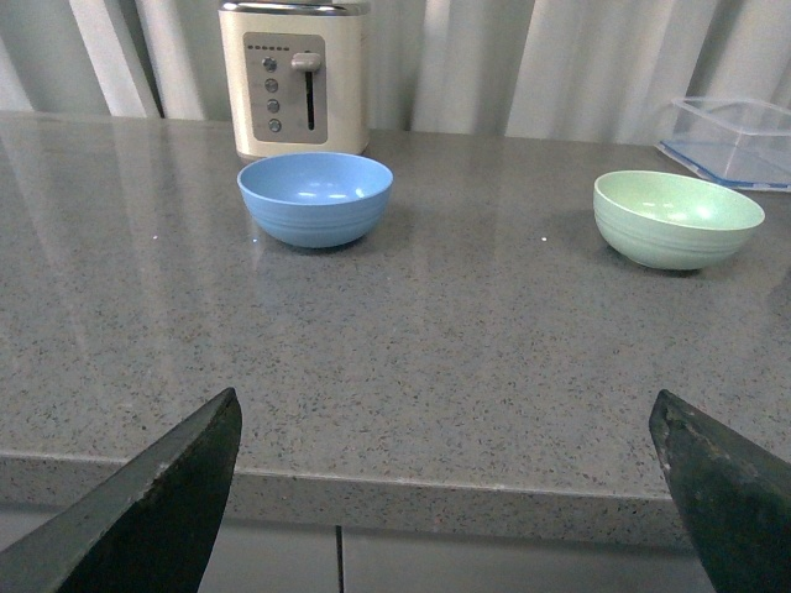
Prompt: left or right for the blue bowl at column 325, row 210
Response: Left

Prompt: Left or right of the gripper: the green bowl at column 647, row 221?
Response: Right

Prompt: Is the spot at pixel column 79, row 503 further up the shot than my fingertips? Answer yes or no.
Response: No

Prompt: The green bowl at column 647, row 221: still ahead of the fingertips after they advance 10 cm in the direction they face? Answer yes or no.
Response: Yes

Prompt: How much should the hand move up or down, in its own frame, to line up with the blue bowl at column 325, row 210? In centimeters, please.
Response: 5.6 cm down

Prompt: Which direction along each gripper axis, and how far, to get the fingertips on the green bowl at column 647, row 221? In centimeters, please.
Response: 18.7 cm right, 6.6 cm down, 28.4 cm forward

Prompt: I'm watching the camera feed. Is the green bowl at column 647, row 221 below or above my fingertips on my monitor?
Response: Above

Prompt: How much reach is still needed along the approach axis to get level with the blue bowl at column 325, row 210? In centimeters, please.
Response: Approx. 28.1 cm

